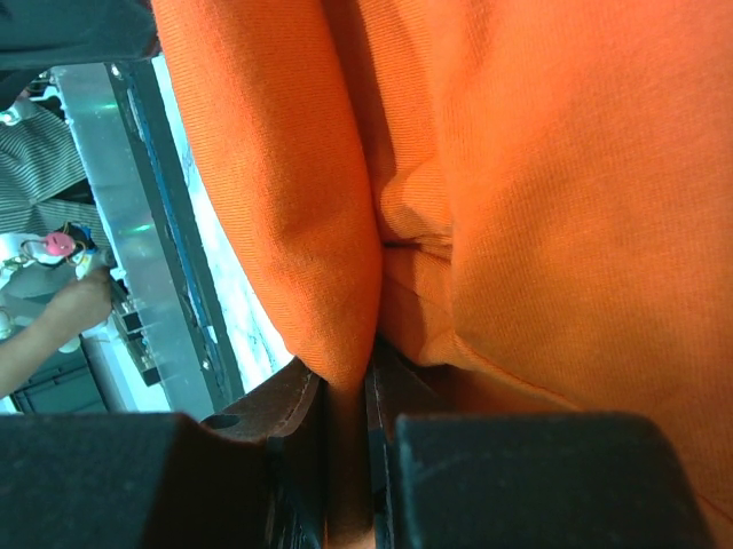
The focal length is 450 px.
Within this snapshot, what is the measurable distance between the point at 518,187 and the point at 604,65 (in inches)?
0.82

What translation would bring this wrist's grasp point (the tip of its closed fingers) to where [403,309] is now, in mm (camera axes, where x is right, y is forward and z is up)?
(14, -38, 12)

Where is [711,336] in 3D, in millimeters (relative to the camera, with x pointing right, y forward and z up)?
(50, 65, -9)

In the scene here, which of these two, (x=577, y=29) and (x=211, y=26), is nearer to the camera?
(x=577, y=29)

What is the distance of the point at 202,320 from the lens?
369mm

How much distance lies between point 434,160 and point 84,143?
0.672m

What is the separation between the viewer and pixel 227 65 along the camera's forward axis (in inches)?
3.34

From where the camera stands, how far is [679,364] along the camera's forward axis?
68mm

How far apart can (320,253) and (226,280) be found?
0.657 ft

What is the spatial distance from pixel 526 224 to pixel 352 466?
0.215 feet

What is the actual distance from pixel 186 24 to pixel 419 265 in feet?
0.226

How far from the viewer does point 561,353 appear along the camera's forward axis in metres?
0.081

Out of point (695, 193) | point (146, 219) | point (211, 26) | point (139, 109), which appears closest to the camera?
point (695, 193)

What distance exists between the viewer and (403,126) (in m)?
0.098

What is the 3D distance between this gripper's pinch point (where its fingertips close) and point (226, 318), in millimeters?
185

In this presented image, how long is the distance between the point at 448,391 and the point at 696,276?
2.32 inches

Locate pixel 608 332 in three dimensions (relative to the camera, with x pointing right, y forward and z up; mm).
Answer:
(39, 74, -9)

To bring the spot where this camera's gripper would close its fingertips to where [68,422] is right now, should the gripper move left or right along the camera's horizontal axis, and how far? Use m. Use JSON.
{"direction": "left", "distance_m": 0.017}

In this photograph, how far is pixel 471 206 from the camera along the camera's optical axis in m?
0.083

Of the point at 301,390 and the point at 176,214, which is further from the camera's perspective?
the point at 176,214

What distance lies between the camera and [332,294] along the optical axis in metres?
0.096

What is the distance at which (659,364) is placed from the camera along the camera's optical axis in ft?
0.229

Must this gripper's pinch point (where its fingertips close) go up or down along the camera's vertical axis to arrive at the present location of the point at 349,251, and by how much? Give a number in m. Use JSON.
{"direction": "up", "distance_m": 0.025}

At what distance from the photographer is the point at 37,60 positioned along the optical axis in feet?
0.372

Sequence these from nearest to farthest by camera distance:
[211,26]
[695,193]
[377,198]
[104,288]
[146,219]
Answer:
[695,193]
[211,26]
[377,198]
[146,219]
[104,288]

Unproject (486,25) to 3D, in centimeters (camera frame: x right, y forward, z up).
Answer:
(1.9, 7.3, 4.1)
